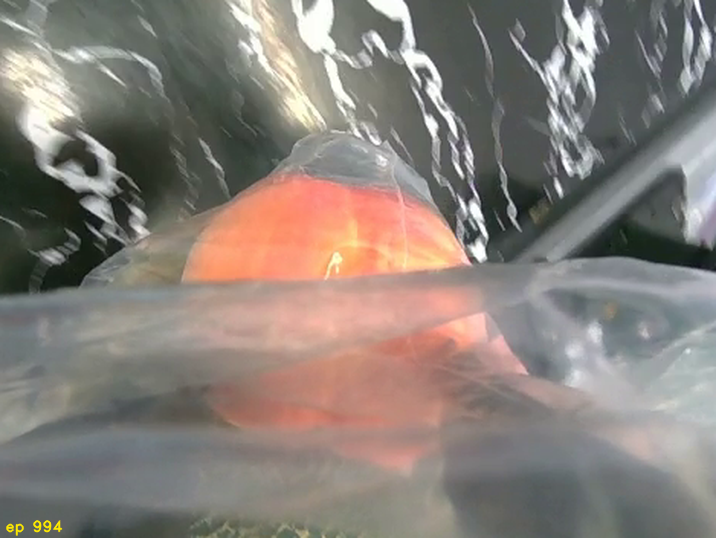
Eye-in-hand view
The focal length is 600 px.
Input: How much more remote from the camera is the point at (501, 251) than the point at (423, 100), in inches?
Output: Relative to the camera, the point at (501, 251) is deeper than the point at (423, 100) by 3.1 inches.
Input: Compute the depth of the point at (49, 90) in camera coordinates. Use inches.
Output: From where the picture was taken, the point at (49, 90) is about 8.8 inches away.
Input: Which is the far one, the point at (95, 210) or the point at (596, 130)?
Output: Of the point at (95, 210) and the point at (596, 130), the one sitting further away is the point at (596, 130).
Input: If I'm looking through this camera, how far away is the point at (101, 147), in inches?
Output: The range from the camera to the point at (101, 147) is 9.5 inches.
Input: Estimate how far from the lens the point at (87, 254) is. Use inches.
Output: The scene depth at the point at (87, 254) is 9.8 inches.
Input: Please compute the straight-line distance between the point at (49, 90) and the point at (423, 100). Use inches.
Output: Straight-line distance, the point at (49, 90) to the point at (423, 100): 7.6 inches.
